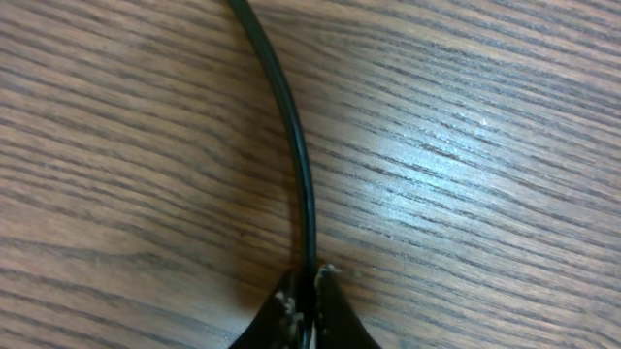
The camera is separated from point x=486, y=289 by 0.096 metres.
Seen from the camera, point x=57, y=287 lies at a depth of 0.102 metres.
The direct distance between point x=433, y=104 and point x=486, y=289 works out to 0.059 metres.
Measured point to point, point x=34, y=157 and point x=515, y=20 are 0.153 metres apart.
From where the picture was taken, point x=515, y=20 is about 0.090 metres away.
